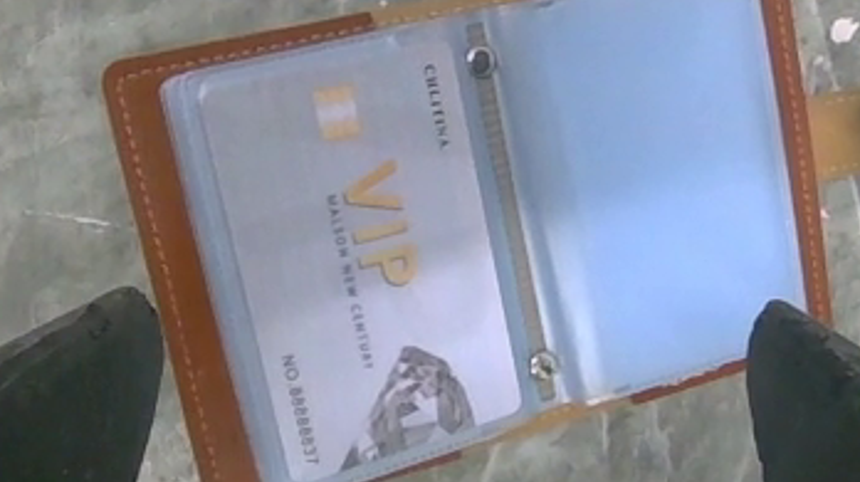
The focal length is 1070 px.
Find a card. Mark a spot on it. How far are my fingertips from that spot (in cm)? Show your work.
Where the fingertips would meet: at (449, 312), depth ~ 14.9 cm
Card: at (339, 137), depth ~ 22.3 cm
Ahead = object depth - fingertip depth = 22.3 - 14.9 = 7.4 cm
Right of the fingertips ~ -2.6 cm
Down from the fingertips ~ -2.8 cm
Straight-line distance = sqrt(ahead**2 + right**2 + down**2) = sqrt(7.4**2 + (-2.6)**2 + (-2.8)**2) = 8.3 cm
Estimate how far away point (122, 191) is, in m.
0.224
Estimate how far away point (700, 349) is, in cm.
25.4
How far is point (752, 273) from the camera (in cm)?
25.6
